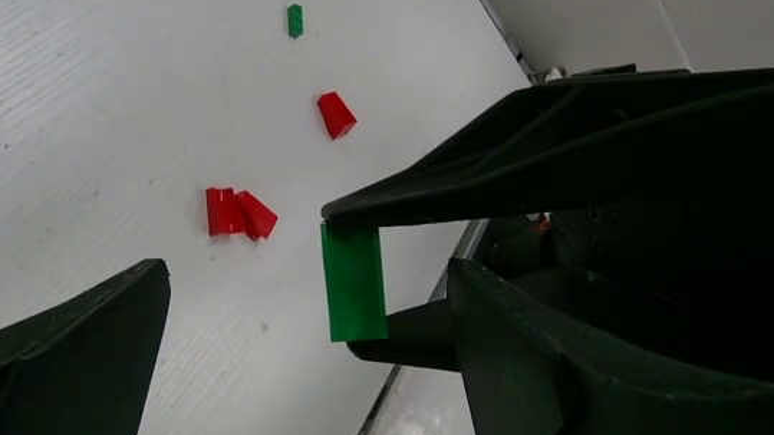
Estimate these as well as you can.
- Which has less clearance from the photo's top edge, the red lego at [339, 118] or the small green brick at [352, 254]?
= the red lego
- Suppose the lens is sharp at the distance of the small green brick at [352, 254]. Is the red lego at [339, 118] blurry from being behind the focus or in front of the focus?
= behind the focus
